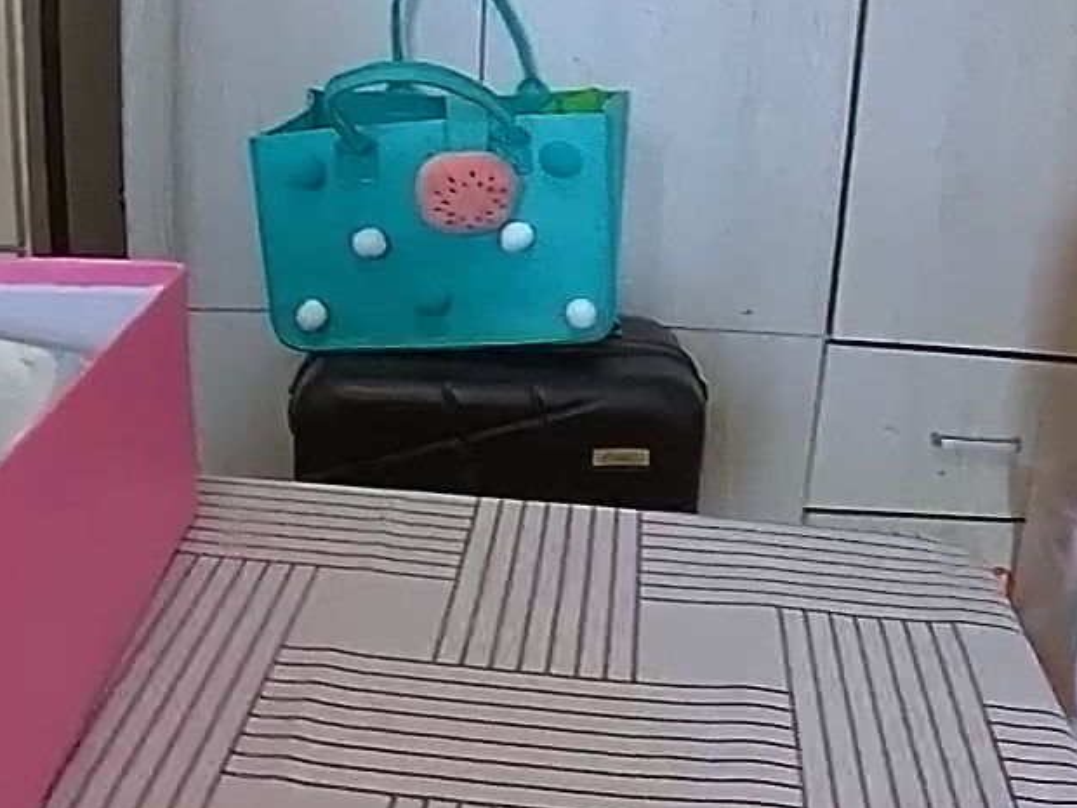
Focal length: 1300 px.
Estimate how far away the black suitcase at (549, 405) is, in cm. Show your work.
Physical span ≈ 34.2 cm
Opposite edges: (293, 387), (703, 417)
Span in the image = √((703 − 293)² + (417 − 387)²) = 411 px
Depth = focal length × physical span ÷ span in the image = 1300 × 34.2 ÷ 411 = 108.2 cm
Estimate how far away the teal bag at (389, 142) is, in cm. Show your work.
Physical span ≈ 30.3 cm
Opposite edges: (249, 147), (626, 134)
Span in the image = √((626 − 249)² + (147 − 134)²) = 377 px
Depth = focal length × physical span ÷ span in the image = 1300 × 30.3 ÷ 377 = 104.5 cm
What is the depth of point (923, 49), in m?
1.118
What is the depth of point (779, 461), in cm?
132.2
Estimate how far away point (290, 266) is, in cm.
103.0
